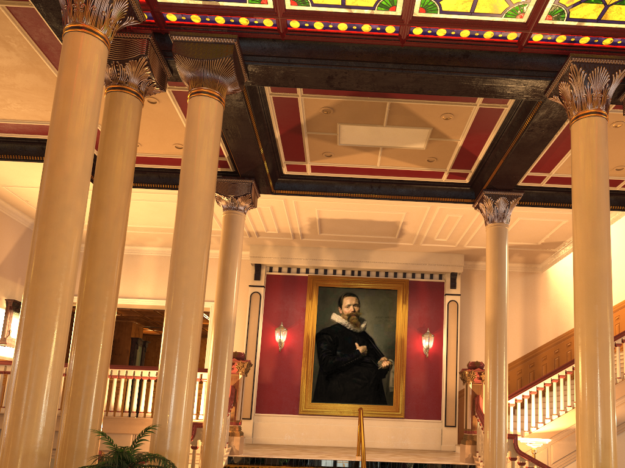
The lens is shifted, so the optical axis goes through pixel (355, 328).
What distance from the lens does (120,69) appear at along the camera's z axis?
5211mm

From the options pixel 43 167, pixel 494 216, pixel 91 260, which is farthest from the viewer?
pixel 494 216

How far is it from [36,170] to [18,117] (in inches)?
83.9

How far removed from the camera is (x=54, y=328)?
13.3 feet

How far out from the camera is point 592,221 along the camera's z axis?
5.17 m

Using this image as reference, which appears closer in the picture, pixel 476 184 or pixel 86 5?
pixel 86 5

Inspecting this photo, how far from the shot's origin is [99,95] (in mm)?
4497

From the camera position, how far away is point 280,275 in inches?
524

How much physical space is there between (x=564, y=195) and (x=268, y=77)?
558 centimetres

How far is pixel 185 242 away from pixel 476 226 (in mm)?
7647

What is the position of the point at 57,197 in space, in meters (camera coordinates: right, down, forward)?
(-2.35, -1.03, 4.17)

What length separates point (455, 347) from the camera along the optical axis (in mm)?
13028

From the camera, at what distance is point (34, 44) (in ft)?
19.3

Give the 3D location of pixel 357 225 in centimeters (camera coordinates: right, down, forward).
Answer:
(5, -222, 1141)

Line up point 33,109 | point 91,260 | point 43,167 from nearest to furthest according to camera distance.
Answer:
point 43,167 → point 91,260 → point 33,109

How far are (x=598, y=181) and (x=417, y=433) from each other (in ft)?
28.0

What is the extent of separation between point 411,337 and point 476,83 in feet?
26.0

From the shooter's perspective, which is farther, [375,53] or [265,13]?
[375,53]

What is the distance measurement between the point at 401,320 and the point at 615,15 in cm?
860

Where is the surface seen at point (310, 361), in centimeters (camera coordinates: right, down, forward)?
(-104, 81, 1292)

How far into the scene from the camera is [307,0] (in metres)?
5.10

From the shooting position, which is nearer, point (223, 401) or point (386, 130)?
point (386, 130)

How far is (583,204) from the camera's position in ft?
17.2
